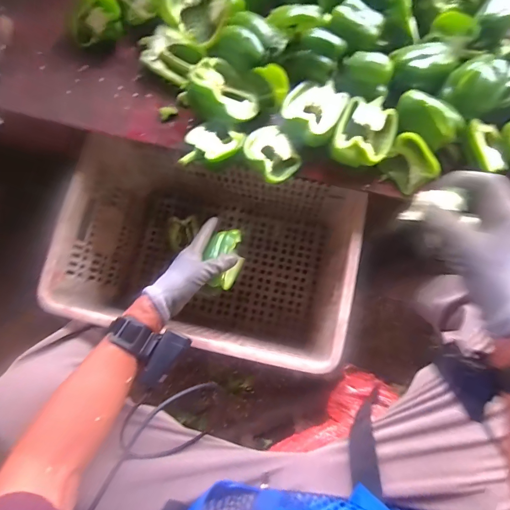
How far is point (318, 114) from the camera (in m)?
0.52
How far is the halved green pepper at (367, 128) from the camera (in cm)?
54.0
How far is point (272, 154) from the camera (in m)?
0.51
